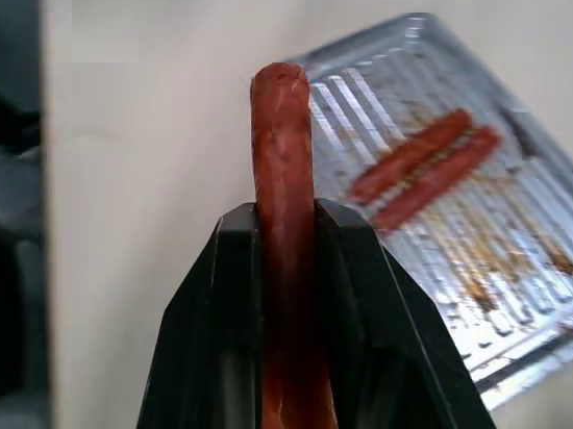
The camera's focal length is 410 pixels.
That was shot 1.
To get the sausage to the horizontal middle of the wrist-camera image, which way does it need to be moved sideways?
left
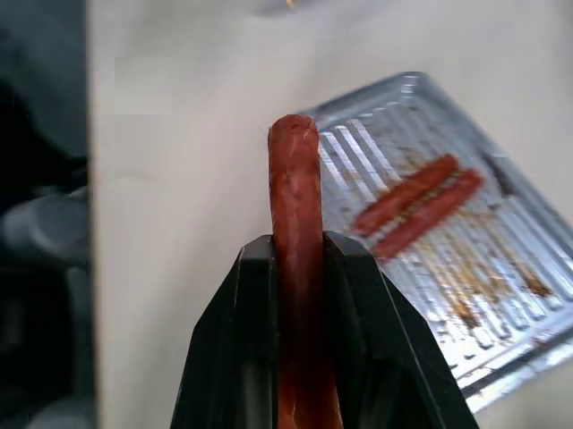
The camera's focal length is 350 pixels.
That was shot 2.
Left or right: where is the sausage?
right
